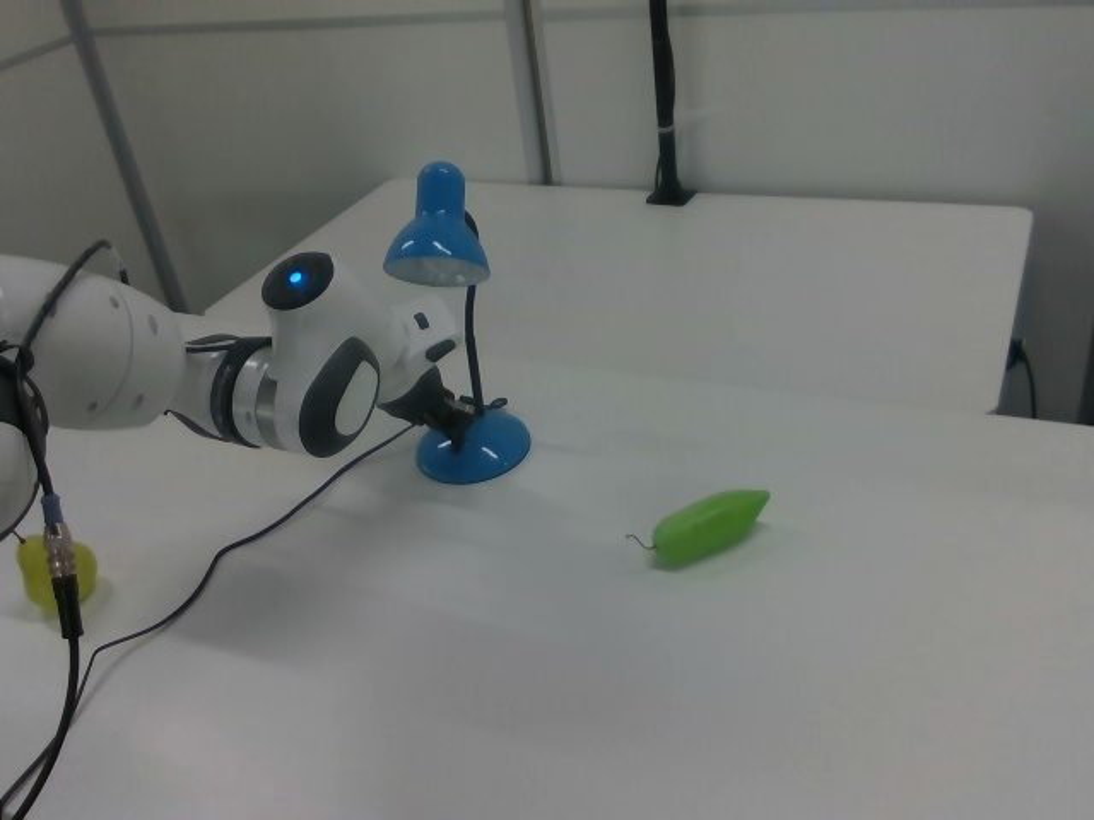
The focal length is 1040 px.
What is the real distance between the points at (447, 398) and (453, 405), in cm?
1.1
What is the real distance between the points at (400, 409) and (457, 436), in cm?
14.2
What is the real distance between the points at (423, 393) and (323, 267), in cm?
20.4
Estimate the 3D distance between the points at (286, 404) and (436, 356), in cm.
18.5
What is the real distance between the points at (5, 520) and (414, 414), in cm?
54.2
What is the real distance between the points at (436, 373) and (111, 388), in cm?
43.9
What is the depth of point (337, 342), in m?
0.927
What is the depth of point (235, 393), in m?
0.931
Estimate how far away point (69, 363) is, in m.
0.662
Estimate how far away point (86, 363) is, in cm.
67.2
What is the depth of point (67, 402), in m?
0.678
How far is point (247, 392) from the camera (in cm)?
92.5
